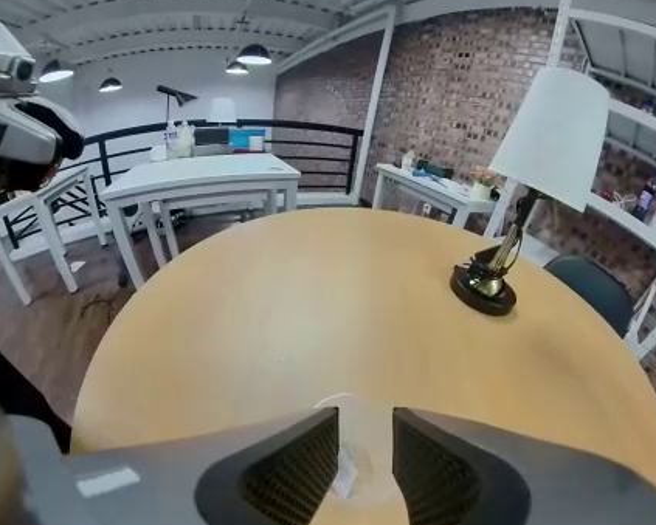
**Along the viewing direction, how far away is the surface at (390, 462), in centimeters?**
15.1

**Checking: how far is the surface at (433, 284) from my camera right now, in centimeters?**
39.2

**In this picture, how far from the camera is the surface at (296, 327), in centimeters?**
28.6

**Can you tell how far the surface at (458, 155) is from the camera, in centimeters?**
182.9

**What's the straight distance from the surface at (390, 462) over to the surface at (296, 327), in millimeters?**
184

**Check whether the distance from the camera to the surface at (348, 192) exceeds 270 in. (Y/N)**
N

